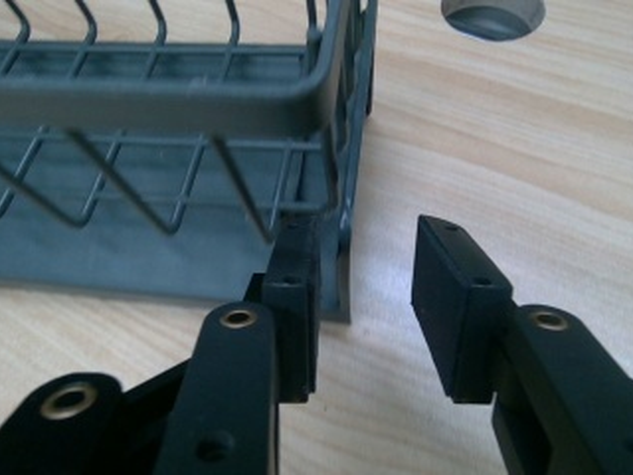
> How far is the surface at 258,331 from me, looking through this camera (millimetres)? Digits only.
67
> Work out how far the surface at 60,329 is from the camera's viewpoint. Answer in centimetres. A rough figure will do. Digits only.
16
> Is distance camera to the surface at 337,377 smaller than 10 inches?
yep
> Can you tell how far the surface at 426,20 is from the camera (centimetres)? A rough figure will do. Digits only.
21
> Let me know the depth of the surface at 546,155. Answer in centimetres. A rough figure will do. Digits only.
17
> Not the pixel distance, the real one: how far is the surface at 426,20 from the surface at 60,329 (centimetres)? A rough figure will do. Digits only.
21
